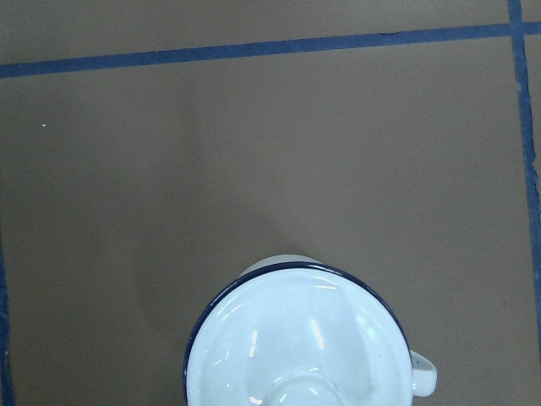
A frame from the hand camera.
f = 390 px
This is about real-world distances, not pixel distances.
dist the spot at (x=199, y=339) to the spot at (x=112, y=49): 220 millimetres
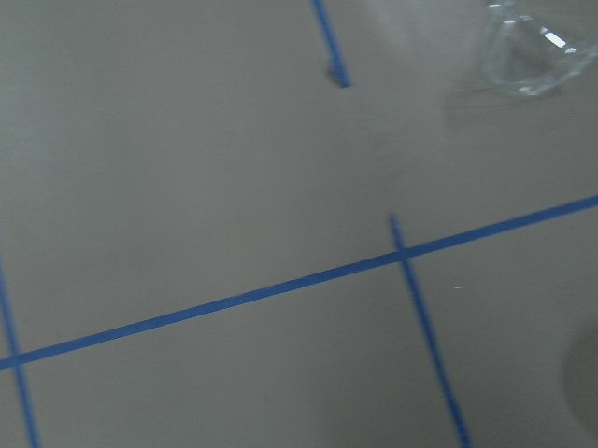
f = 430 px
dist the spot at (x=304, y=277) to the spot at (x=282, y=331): 56 millimetres
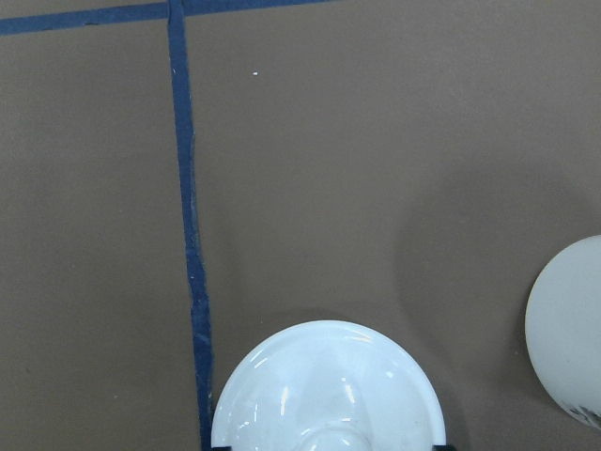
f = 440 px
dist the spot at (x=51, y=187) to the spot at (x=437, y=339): 215 millimetres
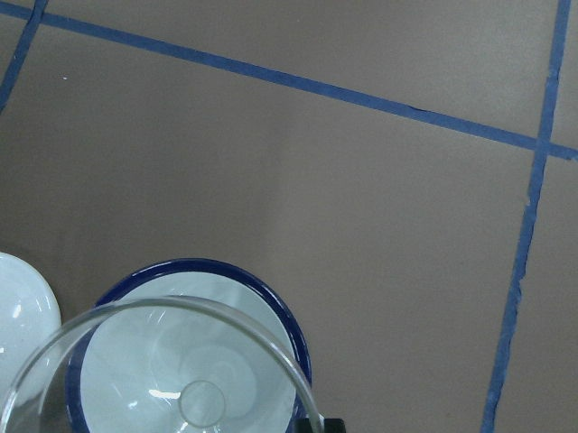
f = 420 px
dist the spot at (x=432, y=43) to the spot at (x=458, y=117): 62 millimetres
